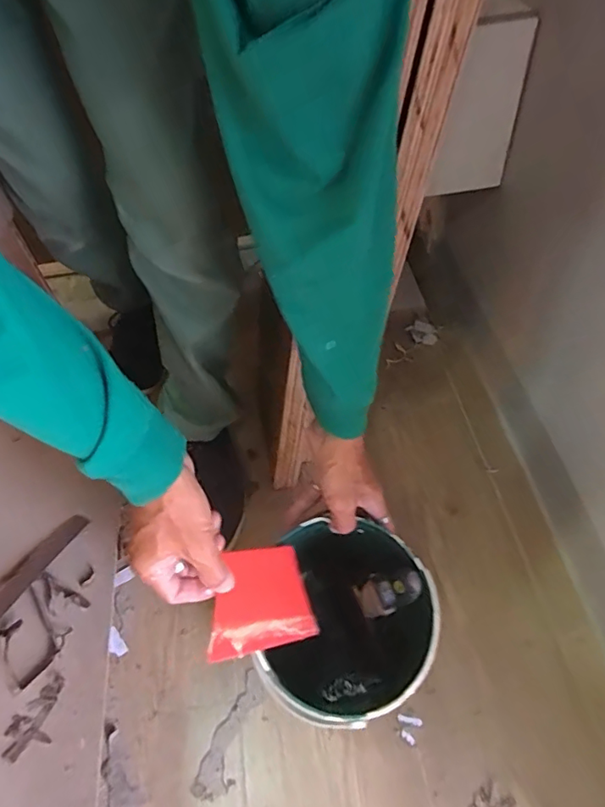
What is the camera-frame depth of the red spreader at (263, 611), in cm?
47.0
